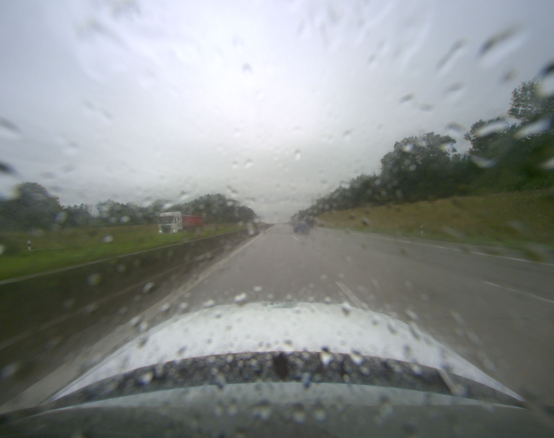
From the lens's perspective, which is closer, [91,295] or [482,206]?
[91,295]

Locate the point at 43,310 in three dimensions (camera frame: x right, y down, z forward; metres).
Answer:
(-2.96, 1.14, 2.72)

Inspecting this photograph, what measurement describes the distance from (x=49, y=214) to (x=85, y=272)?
44894mm

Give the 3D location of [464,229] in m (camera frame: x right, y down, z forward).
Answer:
(16.01, 0.87, 18.53)

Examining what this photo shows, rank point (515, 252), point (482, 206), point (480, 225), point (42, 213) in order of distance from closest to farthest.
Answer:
point (515, 252)
point (480, 225)
point (482, 206)
point (42, 213)

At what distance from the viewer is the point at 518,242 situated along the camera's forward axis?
37.3ft

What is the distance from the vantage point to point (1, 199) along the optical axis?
3123 centimetres

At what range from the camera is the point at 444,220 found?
73.9ft

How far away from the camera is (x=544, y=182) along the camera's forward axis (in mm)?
30841

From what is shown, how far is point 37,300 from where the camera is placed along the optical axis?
2.67 metres

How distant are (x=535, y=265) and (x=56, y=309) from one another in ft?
39.6

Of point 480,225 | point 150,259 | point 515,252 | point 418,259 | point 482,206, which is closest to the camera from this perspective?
point 150,259

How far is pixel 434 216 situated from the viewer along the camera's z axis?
25.3 metres

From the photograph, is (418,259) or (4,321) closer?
(4,321)

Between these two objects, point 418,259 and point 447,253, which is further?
point 447,253

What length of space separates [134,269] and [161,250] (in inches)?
45.2

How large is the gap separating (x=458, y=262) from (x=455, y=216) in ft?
62.0

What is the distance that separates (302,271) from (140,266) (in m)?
4.26

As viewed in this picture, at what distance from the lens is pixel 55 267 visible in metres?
3.15

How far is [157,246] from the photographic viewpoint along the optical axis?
5769 millimetres

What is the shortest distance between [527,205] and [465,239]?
772 centimetres

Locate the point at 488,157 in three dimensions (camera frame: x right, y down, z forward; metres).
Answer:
(19.20, -5.52, 19.81)

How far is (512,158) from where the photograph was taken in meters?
18.0
